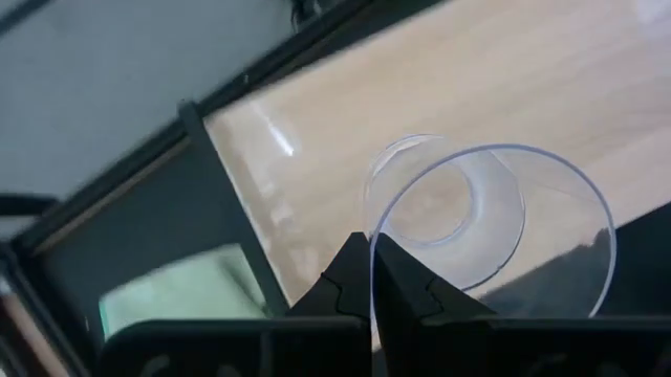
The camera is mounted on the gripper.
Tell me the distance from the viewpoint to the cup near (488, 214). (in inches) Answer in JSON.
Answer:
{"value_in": 4.2}
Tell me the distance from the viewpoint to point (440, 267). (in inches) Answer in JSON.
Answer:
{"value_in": 4.1}
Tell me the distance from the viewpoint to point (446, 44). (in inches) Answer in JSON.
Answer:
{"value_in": 9.5}
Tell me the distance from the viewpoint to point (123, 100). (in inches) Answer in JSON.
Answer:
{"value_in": 45.6}
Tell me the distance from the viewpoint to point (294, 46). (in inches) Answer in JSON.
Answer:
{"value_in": 14.9}
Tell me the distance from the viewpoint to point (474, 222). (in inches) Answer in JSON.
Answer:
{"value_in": 4.3}
